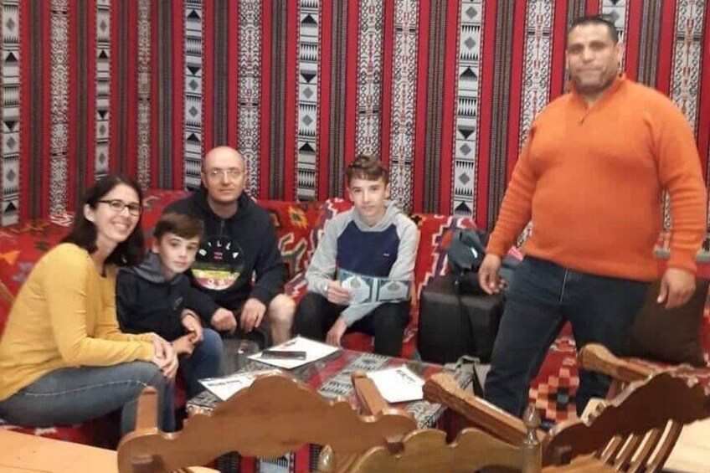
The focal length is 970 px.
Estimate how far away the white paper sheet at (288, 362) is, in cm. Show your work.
Edge pixels: (248, 358), (338, 348)
True size ≈ 30.0 cm
Size in pixels = √((338 − 248)² + (358 − 348)²) = 91 px
Distance from the camera = focal length × true size ÷ size in pixels = 970 × 30.0 ÷ 91 = 319.8 cm
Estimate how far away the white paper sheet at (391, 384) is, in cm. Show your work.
Edge pixels: (366, 373), (423, 398)
True size ≈ 18.3 cm
Size in pixels = √((423 − 366)² + (398 − 373)²) = 62 px
Distance from the camera = focal length × true size ÷ size in pixels = 970 × 18.3 ÷ 62 = 286.3 cm
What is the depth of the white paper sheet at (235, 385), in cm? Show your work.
Edge pixels: (201, 385), (281, 371)
True size ≈ 23.2 cm
Size in pixels = √((281 − 201)² + (385 − 371)²) = 81 px
Distance from the camera = focal length × true size ÷ size in pixels = 970 × 23.2 ÷ 81 = 277.8 cm
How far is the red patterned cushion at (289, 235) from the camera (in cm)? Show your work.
Edge pixels: (289, 201), (289, 280)
True size ≈ 35.1 cm
Size in pixels = 280 − 201 = 79 px
Distance from the camera = focal length × true size ÷ size in pixels = 970 × 35.1 ÷ 79 = 431.0 cm
